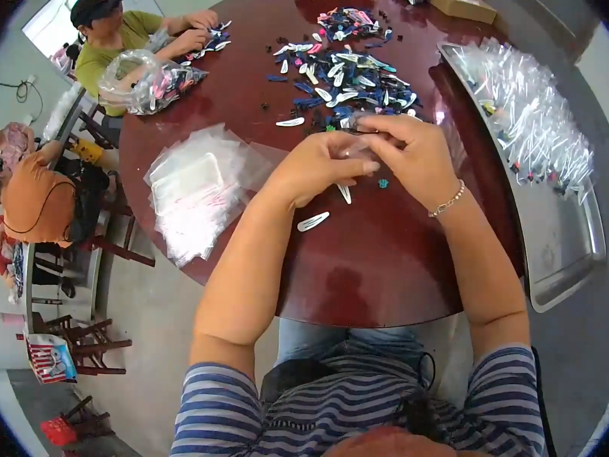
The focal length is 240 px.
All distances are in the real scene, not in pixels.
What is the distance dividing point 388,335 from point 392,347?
0.096ft

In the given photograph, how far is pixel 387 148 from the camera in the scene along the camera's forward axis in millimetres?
225

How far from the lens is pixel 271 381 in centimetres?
43.3

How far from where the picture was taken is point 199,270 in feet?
1.102

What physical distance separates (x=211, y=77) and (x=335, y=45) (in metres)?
0.309

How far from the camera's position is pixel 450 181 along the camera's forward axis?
0.202m

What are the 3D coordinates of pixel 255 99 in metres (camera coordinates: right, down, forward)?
(-0.099, -0.259, 0.412)

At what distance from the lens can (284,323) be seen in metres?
0.535

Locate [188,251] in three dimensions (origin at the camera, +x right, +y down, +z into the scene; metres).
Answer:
(-0.185, 0.037, 0.341)

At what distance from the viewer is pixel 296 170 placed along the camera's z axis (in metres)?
0.244

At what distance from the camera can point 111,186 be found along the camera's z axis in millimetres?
1274

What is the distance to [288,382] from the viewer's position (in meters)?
0.421

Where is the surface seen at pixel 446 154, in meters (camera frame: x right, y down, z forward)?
(0.144, -0.075, 0.199)

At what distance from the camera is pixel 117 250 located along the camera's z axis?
1.345 m
